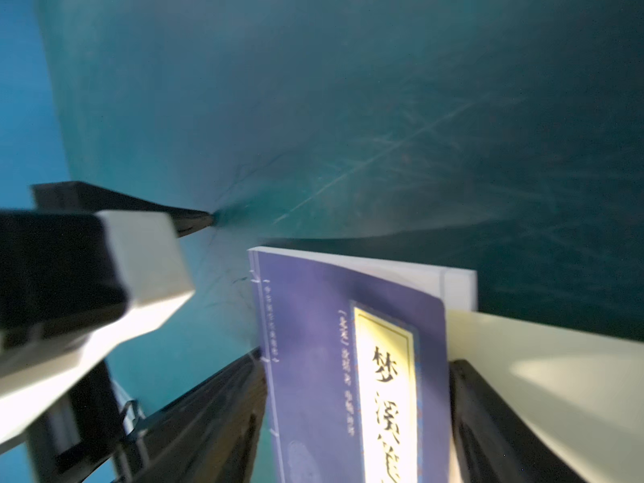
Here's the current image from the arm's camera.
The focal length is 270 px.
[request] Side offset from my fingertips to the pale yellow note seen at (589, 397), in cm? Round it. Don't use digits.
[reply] seven centimetres right
